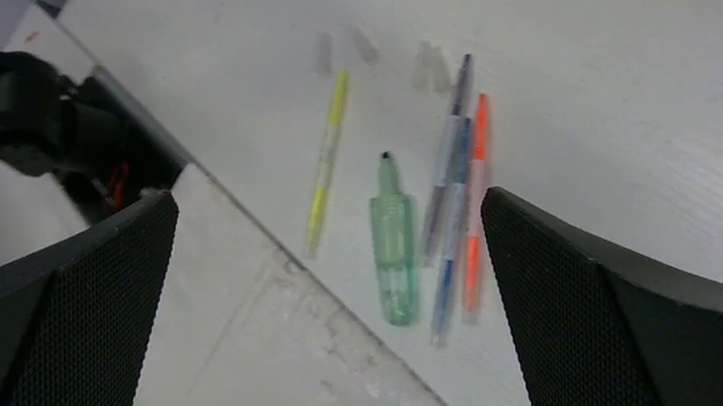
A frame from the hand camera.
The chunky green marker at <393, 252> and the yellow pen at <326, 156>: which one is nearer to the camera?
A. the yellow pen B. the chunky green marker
B. the chunky green marker
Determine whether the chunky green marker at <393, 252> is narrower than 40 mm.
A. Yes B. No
A. Yes
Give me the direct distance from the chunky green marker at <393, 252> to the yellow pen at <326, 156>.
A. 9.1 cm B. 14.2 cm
A. 9.1 cm
